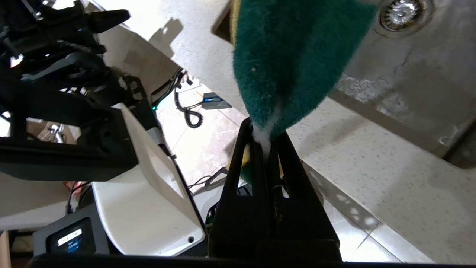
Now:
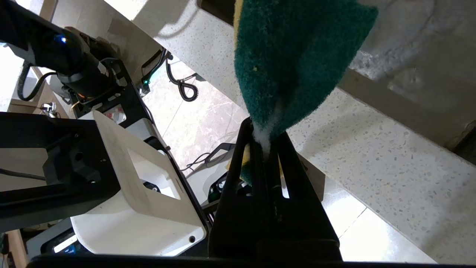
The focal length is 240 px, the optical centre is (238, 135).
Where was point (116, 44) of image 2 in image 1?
[129, 73]
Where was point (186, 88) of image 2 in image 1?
[191, 115]
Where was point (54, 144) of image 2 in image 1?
[87, 125]
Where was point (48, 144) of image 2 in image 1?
[82, 124]
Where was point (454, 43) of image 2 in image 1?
[431, 73]
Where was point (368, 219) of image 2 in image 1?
[367, 252]
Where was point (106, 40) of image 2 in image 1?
[120, 69]
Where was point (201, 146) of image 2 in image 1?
[202, 172]
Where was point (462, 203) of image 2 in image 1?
[435, 192]
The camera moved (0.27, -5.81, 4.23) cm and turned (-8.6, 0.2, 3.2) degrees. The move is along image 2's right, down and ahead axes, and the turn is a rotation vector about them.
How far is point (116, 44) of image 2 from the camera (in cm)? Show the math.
Same point in image 1: (129, 73)
Lens distortion: small
Without the rotation = (129, 73) rotated by (8.6, -0.2, -3.2) degrees = (118, 39)
Shift in y = 39 - 44 = -5 px, too small to triangulate
Depth by eye ≈ 218.3 cm
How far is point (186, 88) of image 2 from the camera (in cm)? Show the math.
Same point in image 1: (191, 115)
Lens distortion: small
Without the rotation = (191, 115) rotated by (8.6, -0.2, -3.2) degrees = (187, 81)
Shift in y = 81 - 88 = -7 px, too small to triangulate
Depth by eye ≈ 171.7 cm
